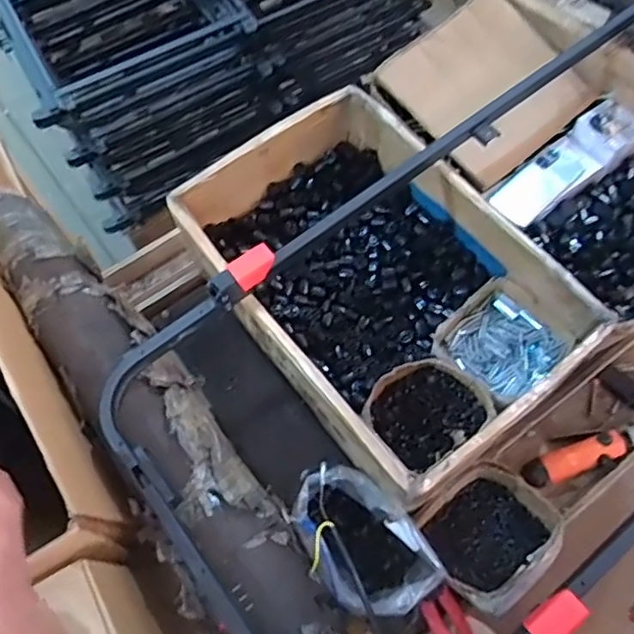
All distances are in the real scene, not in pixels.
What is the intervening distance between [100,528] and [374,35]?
1.77m

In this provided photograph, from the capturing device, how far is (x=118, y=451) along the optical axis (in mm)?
642

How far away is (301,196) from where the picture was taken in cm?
96.9

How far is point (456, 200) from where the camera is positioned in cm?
85.4

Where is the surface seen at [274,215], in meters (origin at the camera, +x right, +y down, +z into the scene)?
(-0.067, -0.160, 0.941)

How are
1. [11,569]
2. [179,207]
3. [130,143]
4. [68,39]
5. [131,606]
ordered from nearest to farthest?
[11,569]
[131,606]
[179,207]
[130,143]
[68,39]

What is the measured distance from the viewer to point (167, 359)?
0.74 m

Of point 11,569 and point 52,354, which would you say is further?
point 52,354

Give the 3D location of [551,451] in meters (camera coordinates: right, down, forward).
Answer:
(0.339, 0.194, 0.866)

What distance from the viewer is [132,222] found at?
5.463ft

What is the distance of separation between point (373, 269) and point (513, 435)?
1.050 feet

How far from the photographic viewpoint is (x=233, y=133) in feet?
5.93

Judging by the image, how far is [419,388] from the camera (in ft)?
2.74

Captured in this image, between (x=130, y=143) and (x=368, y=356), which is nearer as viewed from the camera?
(x=368, y=356)

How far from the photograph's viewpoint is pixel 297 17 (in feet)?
6.27

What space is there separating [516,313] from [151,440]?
54.1 centimetres

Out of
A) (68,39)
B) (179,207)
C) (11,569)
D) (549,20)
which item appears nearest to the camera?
(11,569)

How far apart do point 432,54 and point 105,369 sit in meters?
0.73

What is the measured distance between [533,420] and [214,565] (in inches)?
19.28

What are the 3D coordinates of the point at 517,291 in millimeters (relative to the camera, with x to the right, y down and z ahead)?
(291, -37, 869)

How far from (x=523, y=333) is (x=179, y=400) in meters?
0.49

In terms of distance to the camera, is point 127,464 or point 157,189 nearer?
point 127,464

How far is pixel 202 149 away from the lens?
1775 mm
